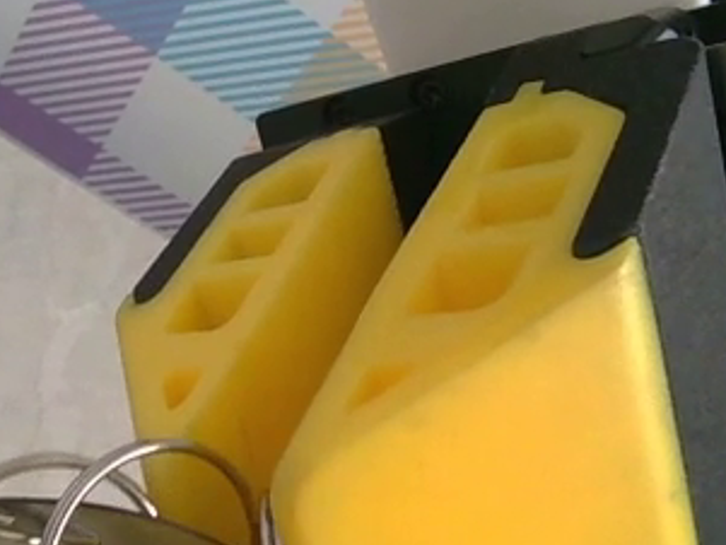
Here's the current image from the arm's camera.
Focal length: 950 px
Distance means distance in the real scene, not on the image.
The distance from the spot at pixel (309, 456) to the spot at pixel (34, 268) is 51.8 cm.
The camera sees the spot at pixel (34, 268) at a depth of 55.8 cm.
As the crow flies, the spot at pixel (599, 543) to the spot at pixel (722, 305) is 3.1 cm.
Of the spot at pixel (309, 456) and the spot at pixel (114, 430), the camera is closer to the spot at pixel (309, 456).
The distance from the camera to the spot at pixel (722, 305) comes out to 9.9 cm.
